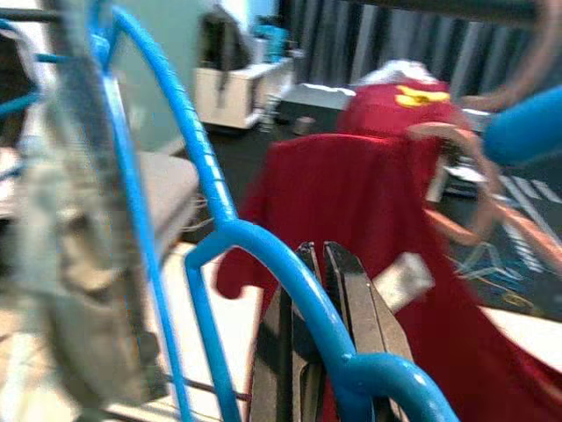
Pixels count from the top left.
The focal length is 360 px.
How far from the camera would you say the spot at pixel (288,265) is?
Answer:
0.07 m.
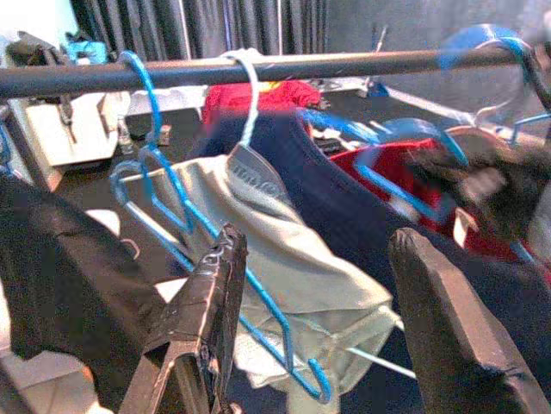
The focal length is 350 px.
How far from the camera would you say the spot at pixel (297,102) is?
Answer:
1.49 m.
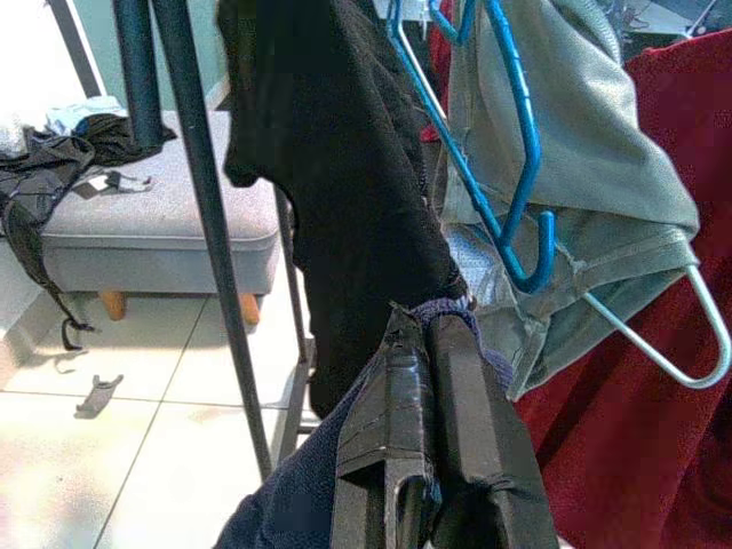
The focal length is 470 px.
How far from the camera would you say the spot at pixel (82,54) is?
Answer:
1.19 m.
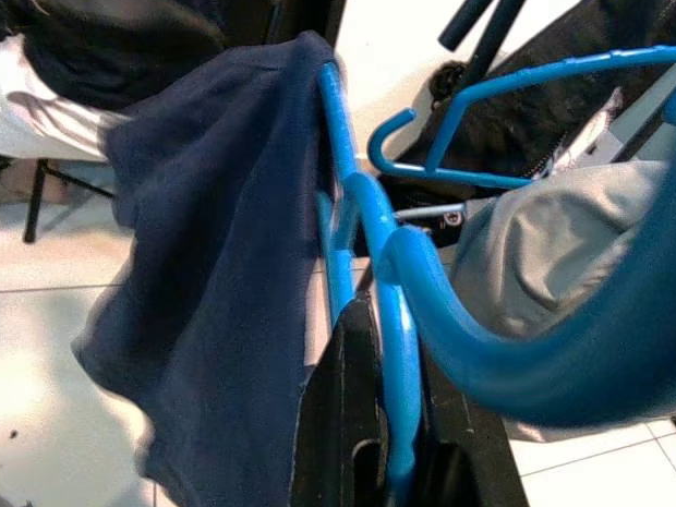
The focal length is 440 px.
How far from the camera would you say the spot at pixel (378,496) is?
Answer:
0.07 m.
